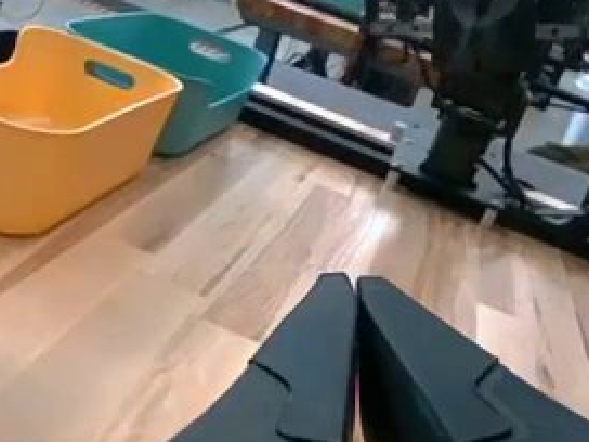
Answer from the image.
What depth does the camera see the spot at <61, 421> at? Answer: 0.313 m
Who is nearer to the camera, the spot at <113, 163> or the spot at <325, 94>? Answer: the spot at <113, 163>
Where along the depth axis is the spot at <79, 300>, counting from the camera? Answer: 0.396 m
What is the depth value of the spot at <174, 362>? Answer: 0.374 m
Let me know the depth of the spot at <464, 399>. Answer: 0.067 m
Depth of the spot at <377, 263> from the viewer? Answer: 0.559 m
